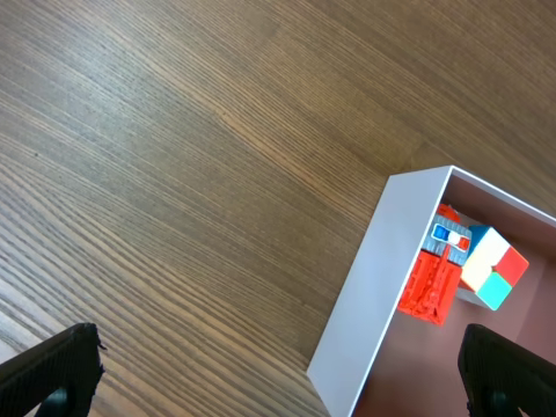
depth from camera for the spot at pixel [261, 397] 32.0 cm.
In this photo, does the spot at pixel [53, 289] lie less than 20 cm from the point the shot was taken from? No.
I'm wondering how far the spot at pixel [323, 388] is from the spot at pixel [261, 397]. 6.6 cm.
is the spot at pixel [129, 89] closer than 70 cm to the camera Yes.
